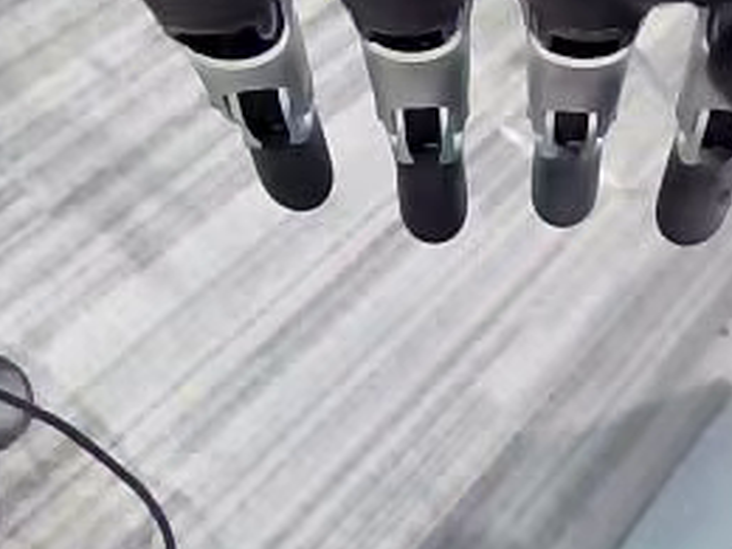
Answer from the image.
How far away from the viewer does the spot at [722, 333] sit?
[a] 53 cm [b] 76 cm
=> [b] 76 cm
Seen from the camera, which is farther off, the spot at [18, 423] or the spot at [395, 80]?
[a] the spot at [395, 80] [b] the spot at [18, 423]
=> [b] the spot at [18, 423]
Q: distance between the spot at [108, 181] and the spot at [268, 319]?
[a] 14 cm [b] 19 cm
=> [a] 14 cm
